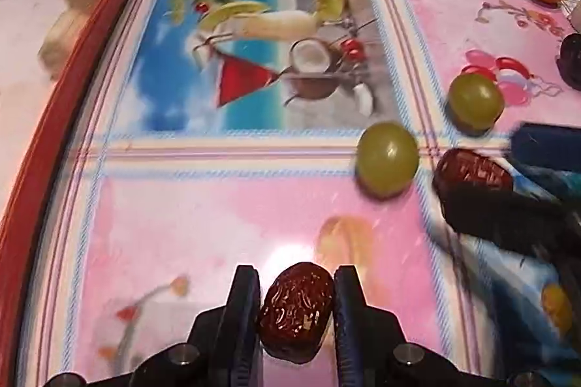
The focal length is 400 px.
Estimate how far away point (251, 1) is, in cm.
21.1
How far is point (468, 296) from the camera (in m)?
0.128
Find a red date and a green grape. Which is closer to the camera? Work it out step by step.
Red date: at (298, 311), depth ≈ 10.7 cm
Green grape: at (387, 160), depth ≈ 13.6 cm
Comparison: 10.7 < 13.6
Answer: red date
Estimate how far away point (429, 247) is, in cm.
13.8
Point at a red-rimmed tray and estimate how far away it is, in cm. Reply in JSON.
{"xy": [40, 150], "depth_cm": 12.8}
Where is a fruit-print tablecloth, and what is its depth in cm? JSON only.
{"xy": [196, 228], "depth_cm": 14.0}
